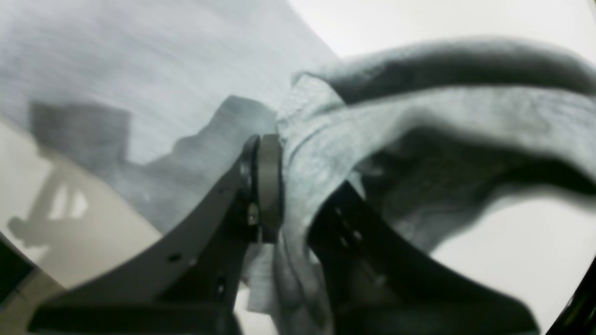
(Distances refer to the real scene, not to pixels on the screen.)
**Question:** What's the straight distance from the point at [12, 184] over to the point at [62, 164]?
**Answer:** Around 2.8 centimetres.

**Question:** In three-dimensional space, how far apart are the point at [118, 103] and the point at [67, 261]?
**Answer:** Around 10.6 centimetres.

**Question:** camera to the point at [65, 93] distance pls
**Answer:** Around 14.9 centimetres.

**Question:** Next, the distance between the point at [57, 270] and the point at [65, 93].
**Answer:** Around 11.1 centimetres.

